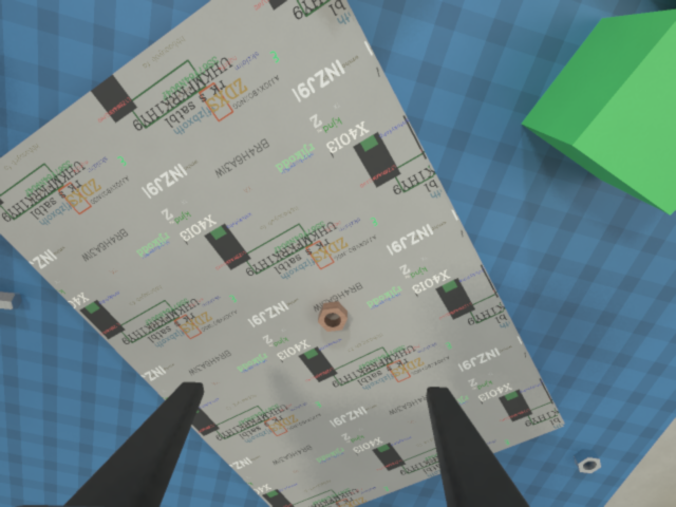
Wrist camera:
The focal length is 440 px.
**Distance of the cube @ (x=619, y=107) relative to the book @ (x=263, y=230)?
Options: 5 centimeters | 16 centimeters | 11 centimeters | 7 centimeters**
11 centimeters

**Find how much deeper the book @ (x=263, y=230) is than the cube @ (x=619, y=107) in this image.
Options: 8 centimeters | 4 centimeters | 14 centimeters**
4 centimeters

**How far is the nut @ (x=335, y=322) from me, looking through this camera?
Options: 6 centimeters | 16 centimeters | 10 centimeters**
16 centimeters

